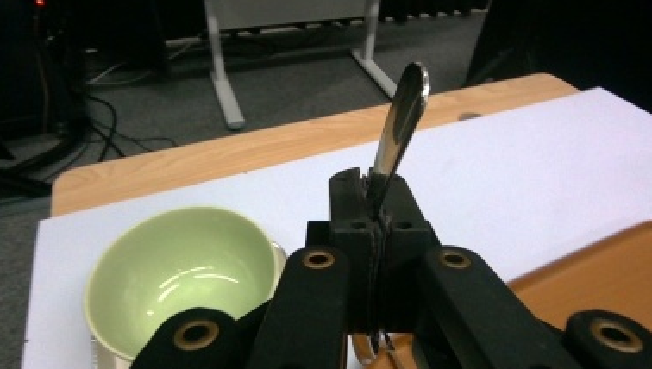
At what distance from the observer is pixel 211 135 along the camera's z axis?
1.453 metres

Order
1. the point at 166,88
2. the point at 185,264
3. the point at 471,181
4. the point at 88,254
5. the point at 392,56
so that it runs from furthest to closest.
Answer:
the point at 392,56 → the point at 166,88 → the point at 471,181 → the point at 88,254 → the point at 185,264

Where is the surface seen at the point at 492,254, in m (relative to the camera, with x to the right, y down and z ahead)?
(0.159, 0.067, 0.355)

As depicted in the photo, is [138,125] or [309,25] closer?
[138,125]

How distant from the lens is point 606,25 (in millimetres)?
1150

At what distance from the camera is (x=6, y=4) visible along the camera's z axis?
103.4cm

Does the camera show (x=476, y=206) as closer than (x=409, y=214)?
No

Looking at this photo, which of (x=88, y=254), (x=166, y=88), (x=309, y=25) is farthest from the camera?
(x=309, y=25)

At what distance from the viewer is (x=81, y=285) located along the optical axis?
308 millimetres

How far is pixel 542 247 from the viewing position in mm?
364

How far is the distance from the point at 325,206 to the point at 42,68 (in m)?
1.231

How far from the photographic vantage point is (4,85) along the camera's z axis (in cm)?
116.7

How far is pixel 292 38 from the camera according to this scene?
2112 millimetres

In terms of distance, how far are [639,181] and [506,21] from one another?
1220mm

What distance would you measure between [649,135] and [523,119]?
7.01 inches

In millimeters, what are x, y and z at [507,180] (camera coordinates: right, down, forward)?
(213, -5, 435)

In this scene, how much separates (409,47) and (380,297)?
2.236 m

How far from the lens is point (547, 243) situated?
14.49 inches

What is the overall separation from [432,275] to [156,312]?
272mm

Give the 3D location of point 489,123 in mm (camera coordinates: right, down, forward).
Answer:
(227, -85, 519)

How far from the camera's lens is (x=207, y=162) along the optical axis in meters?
0.455

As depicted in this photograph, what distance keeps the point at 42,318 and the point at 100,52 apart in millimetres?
1961

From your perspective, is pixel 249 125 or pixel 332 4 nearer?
pixel 249 125
